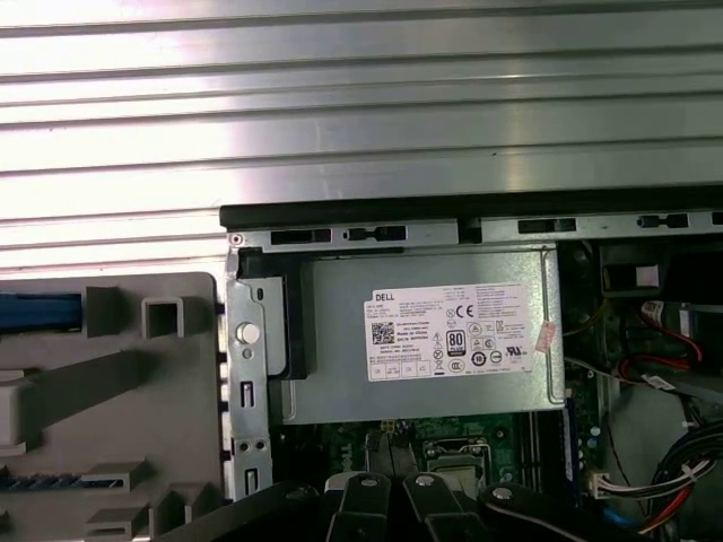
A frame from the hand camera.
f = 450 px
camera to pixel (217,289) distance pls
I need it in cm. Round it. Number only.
36
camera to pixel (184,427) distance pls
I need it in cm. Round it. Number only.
36
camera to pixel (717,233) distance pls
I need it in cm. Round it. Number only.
20
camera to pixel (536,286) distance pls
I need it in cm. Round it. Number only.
21
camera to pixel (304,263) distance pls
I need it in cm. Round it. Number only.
21
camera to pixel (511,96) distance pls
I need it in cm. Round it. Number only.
37
